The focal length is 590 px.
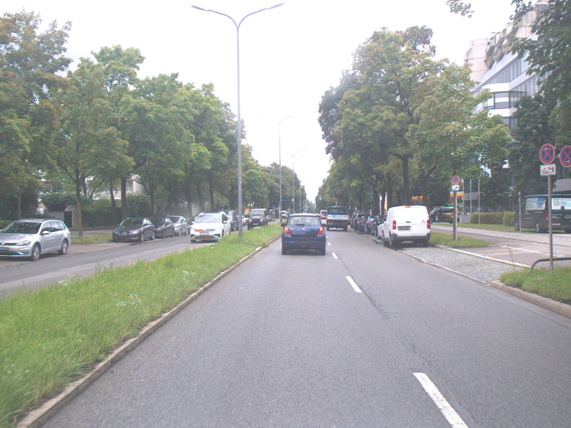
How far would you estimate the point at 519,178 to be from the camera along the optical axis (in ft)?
179

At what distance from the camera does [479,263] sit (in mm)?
18509

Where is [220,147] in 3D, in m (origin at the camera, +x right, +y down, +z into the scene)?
(-6.35, -6.19, 57.80)

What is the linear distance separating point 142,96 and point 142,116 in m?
1.51

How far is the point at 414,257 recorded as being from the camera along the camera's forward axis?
22.0 meters

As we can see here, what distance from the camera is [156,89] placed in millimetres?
40803

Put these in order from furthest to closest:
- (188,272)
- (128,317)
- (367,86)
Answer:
1. (367,86)
2. (188,272)
3. (128,317)

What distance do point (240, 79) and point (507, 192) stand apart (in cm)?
4798

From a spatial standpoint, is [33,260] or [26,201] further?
[26,201]

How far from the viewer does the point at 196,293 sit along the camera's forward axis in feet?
34.9

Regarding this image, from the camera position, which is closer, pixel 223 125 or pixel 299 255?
pixel 299 255

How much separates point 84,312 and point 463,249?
69.5 feet

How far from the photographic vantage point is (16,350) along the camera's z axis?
454 centimetres

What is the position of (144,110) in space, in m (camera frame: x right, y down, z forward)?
(-9.23, -6.48, 38.95)

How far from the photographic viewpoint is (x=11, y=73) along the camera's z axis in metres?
23.7

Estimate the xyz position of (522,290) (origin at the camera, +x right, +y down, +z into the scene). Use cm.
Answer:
(458, 142, 1134)

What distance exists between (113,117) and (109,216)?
89.4 feet

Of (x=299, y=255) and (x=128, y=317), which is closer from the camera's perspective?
(x=128, y=317)

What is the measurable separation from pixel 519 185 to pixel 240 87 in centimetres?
3640

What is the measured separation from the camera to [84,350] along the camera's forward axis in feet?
17.9

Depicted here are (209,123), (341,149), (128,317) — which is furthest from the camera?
(209,123)

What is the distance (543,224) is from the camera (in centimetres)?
3488

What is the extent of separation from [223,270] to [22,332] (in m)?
8.75
